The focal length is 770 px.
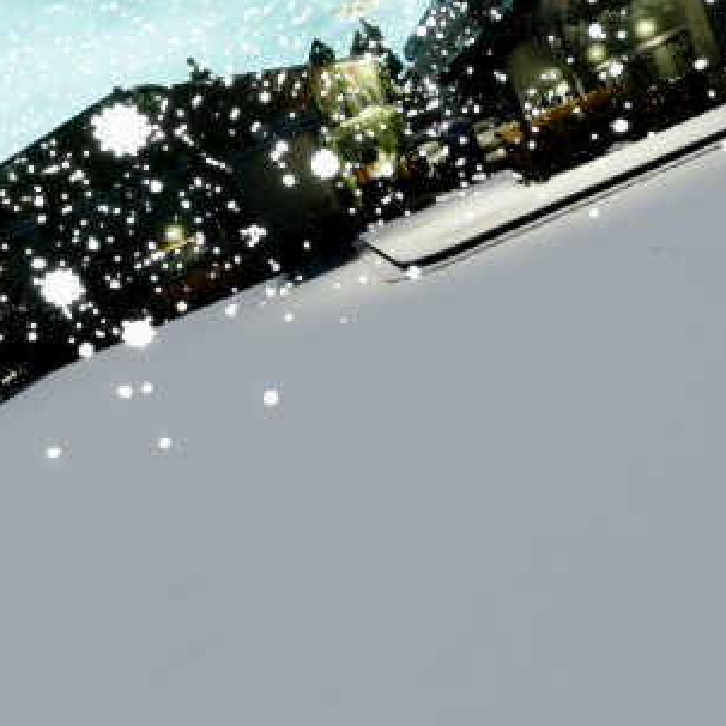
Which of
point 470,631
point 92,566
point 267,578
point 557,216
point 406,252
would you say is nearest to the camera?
point 470,631

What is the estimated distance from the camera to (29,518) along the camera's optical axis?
9.44 m

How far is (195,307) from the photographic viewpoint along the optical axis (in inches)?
1512

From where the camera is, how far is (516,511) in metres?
4.44

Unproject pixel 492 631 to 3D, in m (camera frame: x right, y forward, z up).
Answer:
(0.60, 3.54, -1.17)

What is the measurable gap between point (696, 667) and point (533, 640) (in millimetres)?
736

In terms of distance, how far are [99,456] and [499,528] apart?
26.5 feet

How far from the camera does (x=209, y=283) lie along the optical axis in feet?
125

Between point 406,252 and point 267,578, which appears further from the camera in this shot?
point 406,252

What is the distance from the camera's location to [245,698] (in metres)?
3.99

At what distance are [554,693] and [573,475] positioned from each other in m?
1.67

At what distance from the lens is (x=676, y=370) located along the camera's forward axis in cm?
521

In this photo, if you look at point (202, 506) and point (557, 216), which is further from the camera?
point (557, 216)

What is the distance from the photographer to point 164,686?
445 centimetres

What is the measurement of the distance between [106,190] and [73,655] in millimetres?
34621

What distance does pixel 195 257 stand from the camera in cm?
3796

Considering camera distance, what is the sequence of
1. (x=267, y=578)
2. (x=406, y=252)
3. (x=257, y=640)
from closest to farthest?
(x=257, y=640) < (x=267, y=578) < (x=406, y=252)

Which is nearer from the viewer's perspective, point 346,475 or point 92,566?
point 346,475

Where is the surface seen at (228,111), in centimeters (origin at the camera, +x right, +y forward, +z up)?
(-629, 3650, 1219)

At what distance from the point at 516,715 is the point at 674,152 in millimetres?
14153

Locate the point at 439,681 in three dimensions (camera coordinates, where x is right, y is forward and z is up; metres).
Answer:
(0.35, 3.40, -1.31)

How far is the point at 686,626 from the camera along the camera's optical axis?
2.99 meters

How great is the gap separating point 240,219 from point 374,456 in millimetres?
32440
